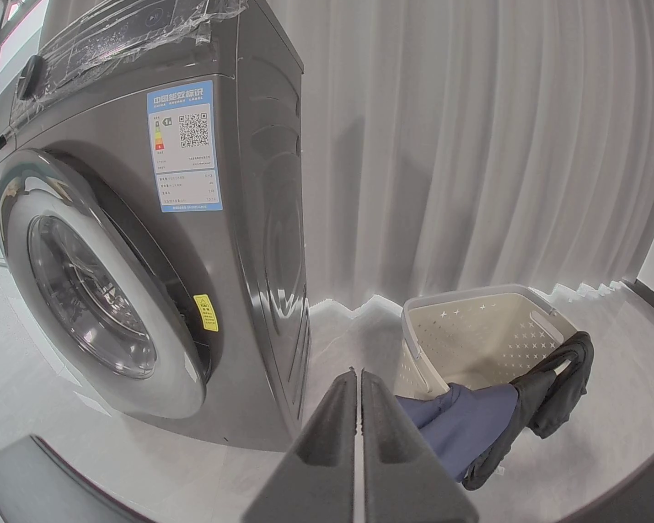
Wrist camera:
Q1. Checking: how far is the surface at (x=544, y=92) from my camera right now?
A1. about 48.5 cm

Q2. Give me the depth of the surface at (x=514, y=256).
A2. about 82.5 cm

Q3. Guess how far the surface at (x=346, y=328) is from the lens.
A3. about 90.1 cm

